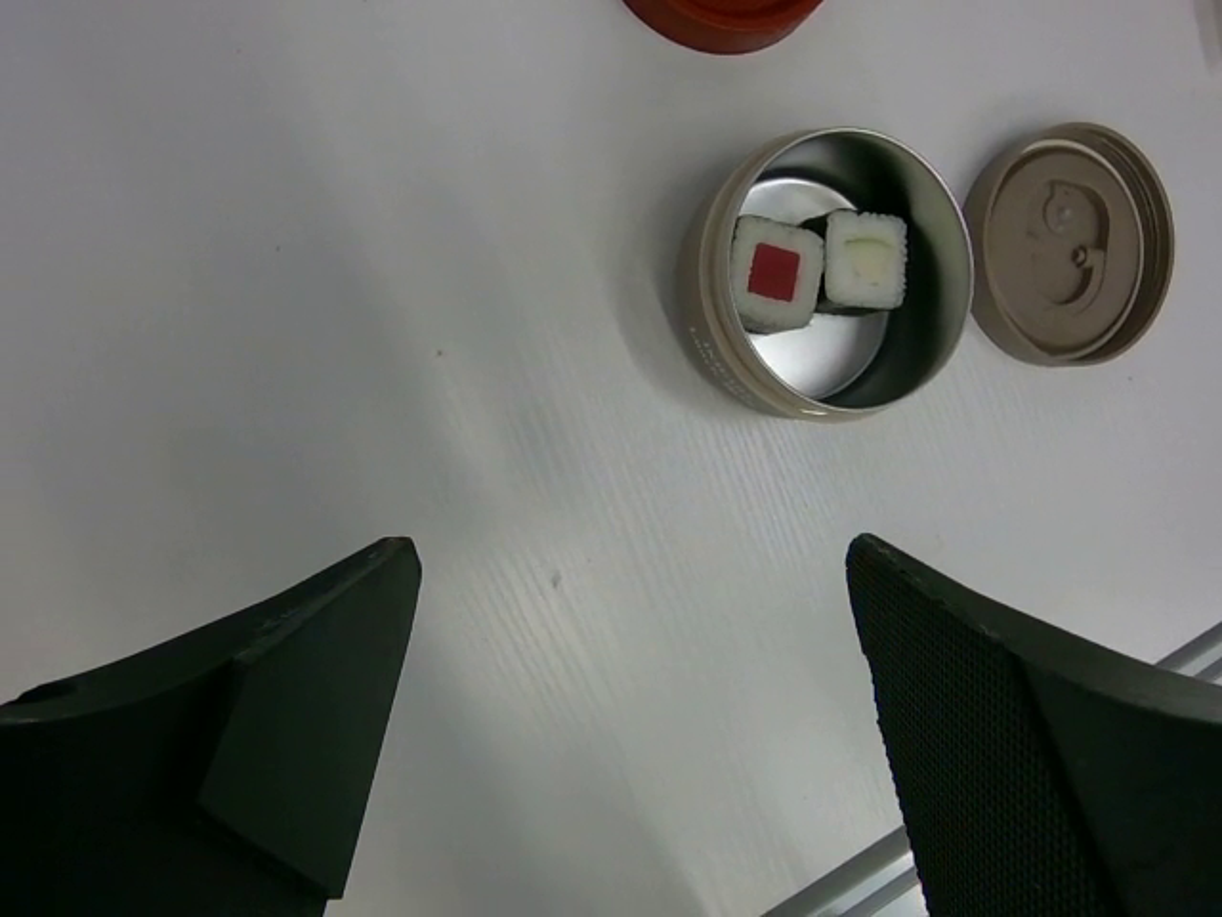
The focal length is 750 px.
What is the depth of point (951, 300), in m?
0.309
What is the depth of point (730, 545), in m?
0.335
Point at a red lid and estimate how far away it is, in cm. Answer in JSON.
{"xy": [718, 27], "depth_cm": 30.2}
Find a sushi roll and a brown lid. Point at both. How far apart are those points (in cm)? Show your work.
Sushi roll: at (774, 256), depth ≈ 30.0 cm
Brown lid: at (1066, 211), depth ≈ 36.8 cm
Offset in the image plane ≈ 16.6 cm
Depth offset = 36.8 - 30.0 = 6.8 cm
Straight-line distance = sqrt(offset in the image plane^2 + depth offset^2) = sqrt(16.6^2 + 6.8^2) = 17.9 cm
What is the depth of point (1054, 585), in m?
0.388
